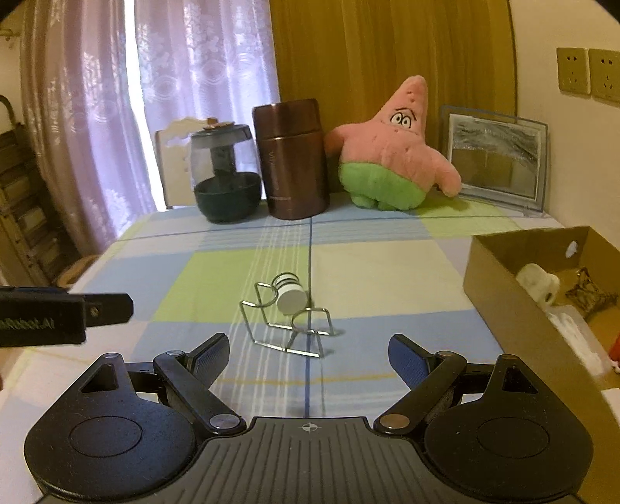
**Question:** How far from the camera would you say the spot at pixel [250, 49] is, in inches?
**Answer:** 40.8 inches

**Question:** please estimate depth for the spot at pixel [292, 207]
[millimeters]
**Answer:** 462 millimeters

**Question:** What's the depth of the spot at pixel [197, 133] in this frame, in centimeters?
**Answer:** 42.1 centimeters

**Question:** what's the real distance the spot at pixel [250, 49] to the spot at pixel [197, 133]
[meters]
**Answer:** 0.996 meters

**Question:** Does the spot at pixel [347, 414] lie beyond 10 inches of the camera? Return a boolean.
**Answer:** false

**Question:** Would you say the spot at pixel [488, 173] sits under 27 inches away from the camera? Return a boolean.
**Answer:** true

